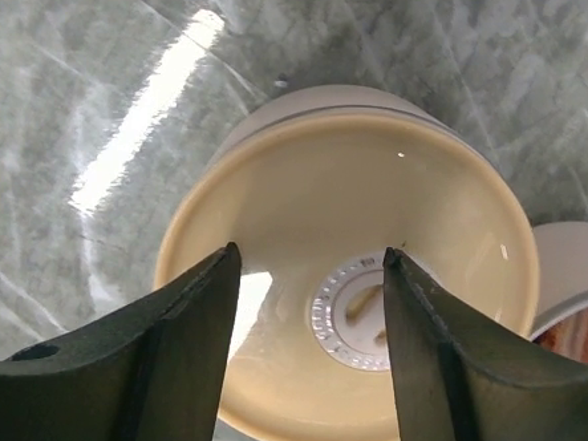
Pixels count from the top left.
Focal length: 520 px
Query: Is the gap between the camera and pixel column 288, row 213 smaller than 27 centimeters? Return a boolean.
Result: true
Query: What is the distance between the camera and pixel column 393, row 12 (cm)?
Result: 19.1
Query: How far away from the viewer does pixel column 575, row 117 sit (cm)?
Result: 20.6
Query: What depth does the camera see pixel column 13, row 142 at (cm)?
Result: 21.0
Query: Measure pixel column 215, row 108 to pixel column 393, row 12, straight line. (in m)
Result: 0.078
